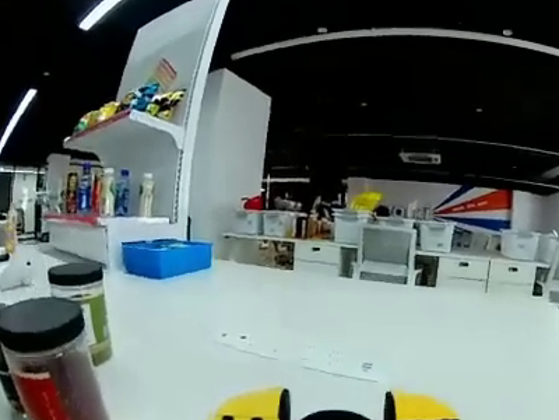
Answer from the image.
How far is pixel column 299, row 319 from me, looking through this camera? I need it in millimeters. Approx. 542mm.
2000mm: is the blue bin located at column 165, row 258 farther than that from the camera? No.
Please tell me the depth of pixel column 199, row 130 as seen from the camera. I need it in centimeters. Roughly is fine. Approx. 314cm.
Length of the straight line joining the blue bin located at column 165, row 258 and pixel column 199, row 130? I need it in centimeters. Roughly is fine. Approx. 259cm.
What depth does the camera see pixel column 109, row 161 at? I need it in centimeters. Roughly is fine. Approx. 135cm.
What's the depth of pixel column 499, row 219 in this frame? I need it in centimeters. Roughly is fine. Approx. 472cm.
